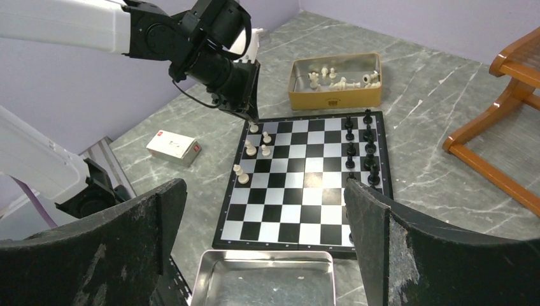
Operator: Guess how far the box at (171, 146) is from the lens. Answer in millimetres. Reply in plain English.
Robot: From the lens, the box at (171, 146) is about 586 mm away.
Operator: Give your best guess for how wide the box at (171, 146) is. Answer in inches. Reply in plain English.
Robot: The box at (171, 146) measures 2.4 in across.
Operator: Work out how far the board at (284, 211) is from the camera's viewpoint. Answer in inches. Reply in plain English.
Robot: The z-distance from the camera to the board at (284, 211) is 17.8 in.
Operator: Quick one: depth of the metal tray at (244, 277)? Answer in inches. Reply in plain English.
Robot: The distance from the camera to the metal tray at (244, 277) is 16.4 in.
